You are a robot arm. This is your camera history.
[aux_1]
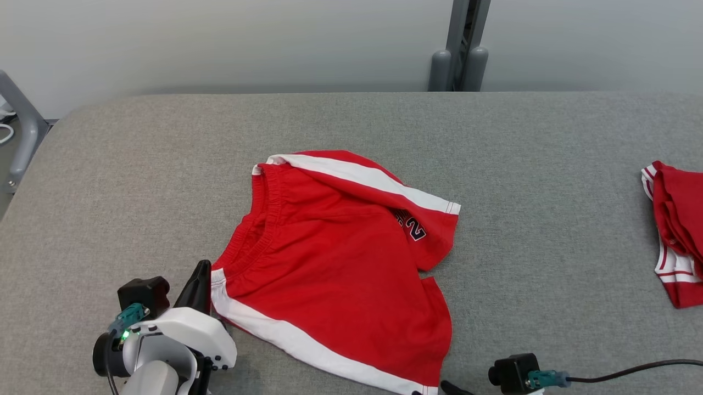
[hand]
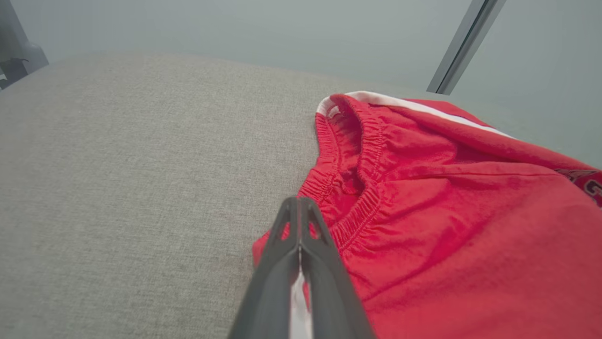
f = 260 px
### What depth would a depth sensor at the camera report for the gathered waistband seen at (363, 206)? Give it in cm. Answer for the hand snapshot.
16.2 cm

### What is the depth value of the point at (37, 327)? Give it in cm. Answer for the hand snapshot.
11.9 cm

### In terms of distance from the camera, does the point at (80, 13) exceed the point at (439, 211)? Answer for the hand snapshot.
Yes

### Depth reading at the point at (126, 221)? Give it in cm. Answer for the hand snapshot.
16.3 cm

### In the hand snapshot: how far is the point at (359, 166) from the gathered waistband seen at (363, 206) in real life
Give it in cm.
4.2 cm

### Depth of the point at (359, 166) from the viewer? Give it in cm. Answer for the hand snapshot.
19.5 cm

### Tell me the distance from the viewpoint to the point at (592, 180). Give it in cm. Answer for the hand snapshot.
18.8 cm

